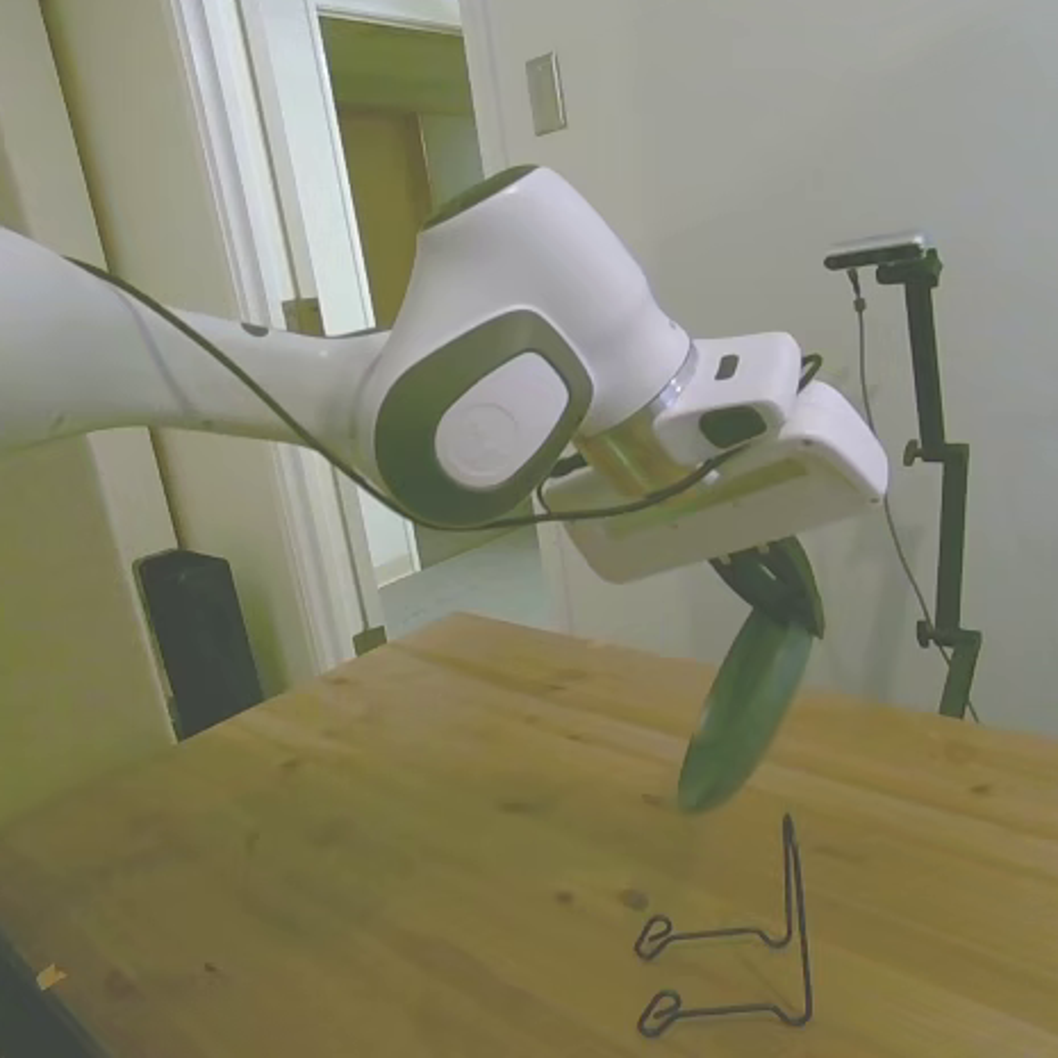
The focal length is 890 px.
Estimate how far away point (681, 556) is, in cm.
55.3
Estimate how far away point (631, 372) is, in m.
0.452
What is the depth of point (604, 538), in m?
0.562
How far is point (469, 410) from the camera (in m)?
0.405
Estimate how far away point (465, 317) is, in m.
0.416
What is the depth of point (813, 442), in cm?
45.7
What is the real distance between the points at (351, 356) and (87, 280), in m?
0.136
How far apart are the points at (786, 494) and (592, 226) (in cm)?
17.9
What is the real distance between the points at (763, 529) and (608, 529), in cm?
9.8
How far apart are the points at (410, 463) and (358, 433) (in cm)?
4.4
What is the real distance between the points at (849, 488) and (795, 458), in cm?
3.3
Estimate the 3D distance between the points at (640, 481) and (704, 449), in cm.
4.0
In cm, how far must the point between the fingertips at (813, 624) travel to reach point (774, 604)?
3.9
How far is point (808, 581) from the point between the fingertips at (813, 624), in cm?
3.9
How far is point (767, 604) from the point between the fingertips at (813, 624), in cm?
4.1
